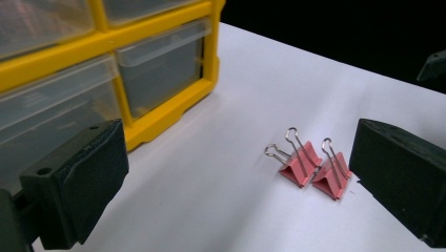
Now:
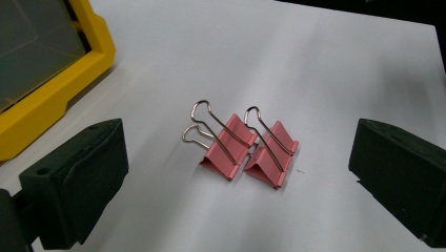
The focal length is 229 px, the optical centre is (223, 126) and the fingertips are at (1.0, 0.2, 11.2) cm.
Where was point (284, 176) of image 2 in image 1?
[341, 192]
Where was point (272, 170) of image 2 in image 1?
[334, 186]
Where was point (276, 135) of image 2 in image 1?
[339, 161]
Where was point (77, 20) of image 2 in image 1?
[202, 57]
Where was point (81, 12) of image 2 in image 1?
[209, 53]
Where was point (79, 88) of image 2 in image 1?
[191, 103]
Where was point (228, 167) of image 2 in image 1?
[301, 177]
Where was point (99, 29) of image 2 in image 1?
[215, 66]
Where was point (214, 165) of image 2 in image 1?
[293, 173]
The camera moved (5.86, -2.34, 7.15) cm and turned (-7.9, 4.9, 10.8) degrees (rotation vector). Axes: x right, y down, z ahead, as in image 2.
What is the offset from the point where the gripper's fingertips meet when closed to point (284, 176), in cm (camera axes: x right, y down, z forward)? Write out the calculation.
Same point in image 1: (341, 192)
Lens distortion: small
Without the rotation = (341, 192) rotated by (7.9, -4.9, -10.8) degrees = (322, 137)
Parallax in y = 137 - 176 = -39 px
Pixels from centre = 137 - 126 = 11 px
Depth = (focal length · move down - pixels from centre · move ahead) / parallax = (229 · (-2.34) - 11 · 7.15) / (-39) = (-535.86 - 78.65) / (-39) = -614.51 / (-39) = 15.8 cm
Right of the camera = (x - centre x) · depth / focal length = (284 - 223) · 15.8 / 229 = 4.2 cm
Down from the camera = (y - centre y) · depth / focal length = (176 - 126) · 15.8 / 229 = 3.4 cm
Offset = (right, down, depth) - fingertips = (4.2, 3.4, 15.8) - (1.0, 0.2, 11.2) = (3.2, 3.2, 4.6) cm
Would the fingertips close on that exact spot? no
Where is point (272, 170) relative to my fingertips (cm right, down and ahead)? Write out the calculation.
Same point in image 1: (334, 186)
Lens distortion: small
Without the rotation = (334, 186) rotated by (7.9, -4.9, -10.8) degrees = (315, 133)
Parallax in x = 315 - 272 = 43 px
Pixels from centre = 315 - 223 = 92 px
Depth = (focal length · move right - pixels from centre · move ahead) / parallax = (229 · 5.86 - 92 · 7.15) / 43 = (1341.94 - 657.8) / 43 = 684.14 / 43 = 15.9 cm
Right of the camera = (x - centre x) · depth / focal length = (272 - 223) · 15.9 / 229 = 3.4 cm
Down from the camera = (y - centre y) · depth / focal length = (170 - 126) · 15.9 / 229 = 3.1 cm
Offset = (right, down, depth) - fingertips = (3.4, 3.1, 15.9) - (1.0, 0.2, 11.2) = (2.4, 2.9, 4.7) cm
Would the fingertips close on that exact spot? no
